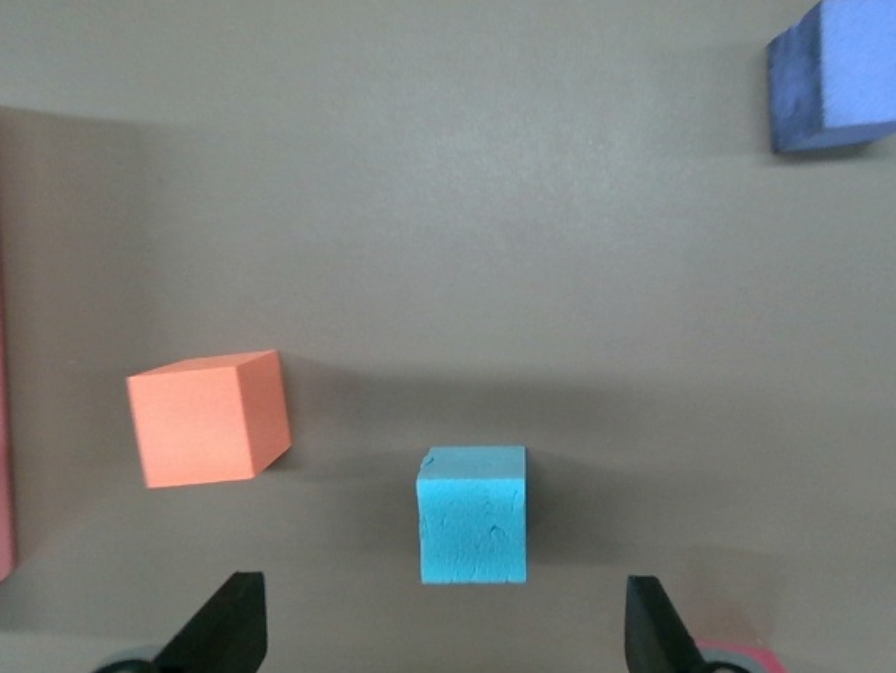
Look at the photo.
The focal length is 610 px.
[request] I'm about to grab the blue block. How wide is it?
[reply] roughly 5.8 cm
